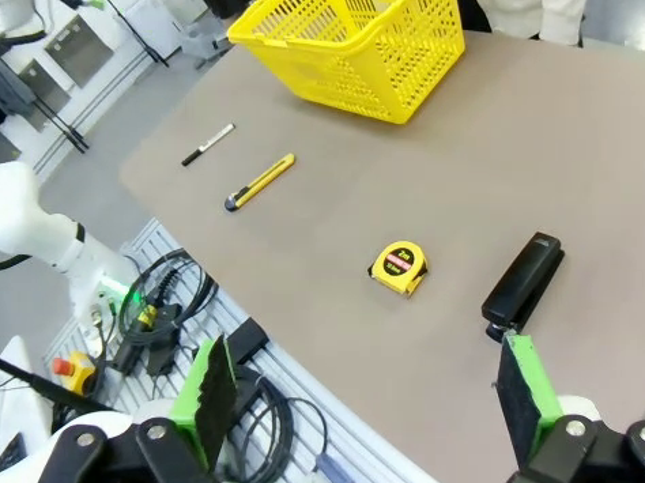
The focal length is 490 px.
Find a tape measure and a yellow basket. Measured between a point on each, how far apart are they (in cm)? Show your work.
Tape measure: at (400, 270), depth ≈ 56.5 cm
Yellow basket: at (366, 46), depth ≈ 60.0 cm
Difference in the image plane ≈ 27.4 cm
Depth difference = 60.0 - 56.5 = 3.5 cm
Straight-line distance = √(difference in the image plane² + depth difference²) = √(27.4² + 3.5²) = 27.6 cm
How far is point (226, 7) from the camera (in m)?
2.57
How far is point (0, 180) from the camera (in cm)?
79.4
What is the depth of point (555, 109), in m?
0.63
